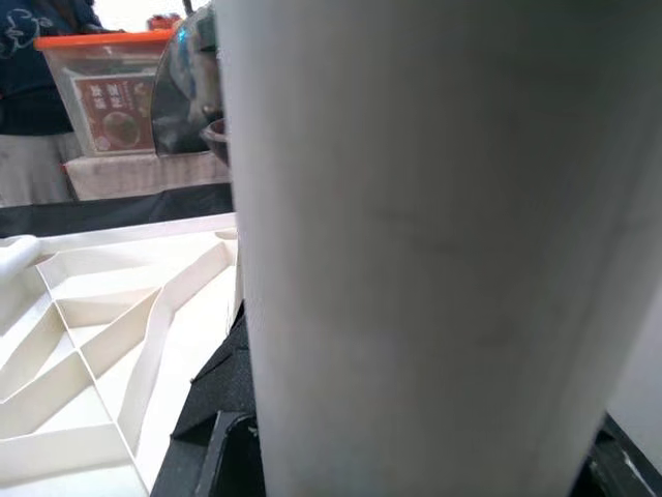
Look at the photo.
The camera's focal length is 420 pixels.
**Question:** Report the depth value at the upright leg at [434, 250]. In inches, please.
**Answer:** roughly 1.8 inches

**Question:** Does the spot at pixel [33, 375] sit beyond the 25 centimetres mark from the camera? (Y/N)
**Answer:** Y

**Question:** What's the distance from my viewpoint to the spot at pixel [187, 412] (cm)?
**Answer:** roughly 6.7 centimetres

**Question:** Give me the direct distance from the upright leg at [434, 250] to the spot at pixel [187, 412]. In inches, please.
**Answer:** roughly 1.9 inches

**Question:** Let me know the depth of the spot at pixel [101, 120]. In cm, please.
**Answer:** roughly 103.0 centimetres

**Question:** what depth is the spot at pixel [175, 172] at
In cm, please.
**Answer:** roughly 106.5 centimetres

